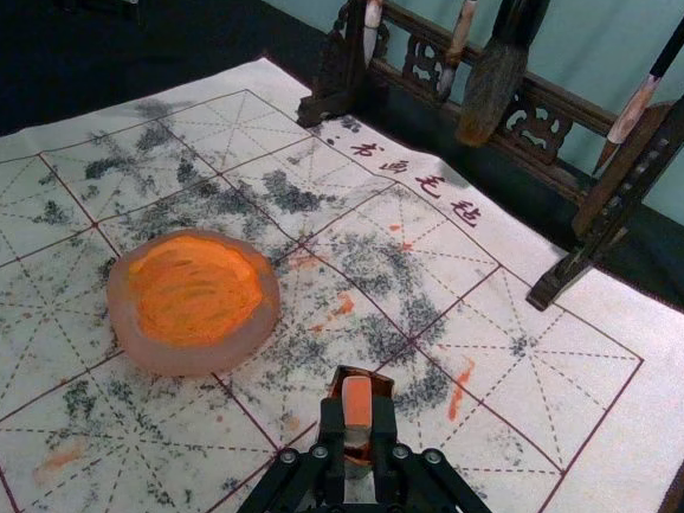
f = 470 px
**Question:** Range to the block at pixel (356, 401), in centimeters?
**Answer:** 15.1 cm

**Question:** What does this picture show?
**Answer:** A robot gripper is over a stained white calligraphy mat with a grid, near a round dish of orange paint and a dark carved rack of hanging brushes.

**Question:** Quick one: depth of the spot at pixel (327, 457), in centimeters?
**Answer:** 13.4 cm

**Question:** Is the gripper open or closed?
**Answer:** Closed around a small object.

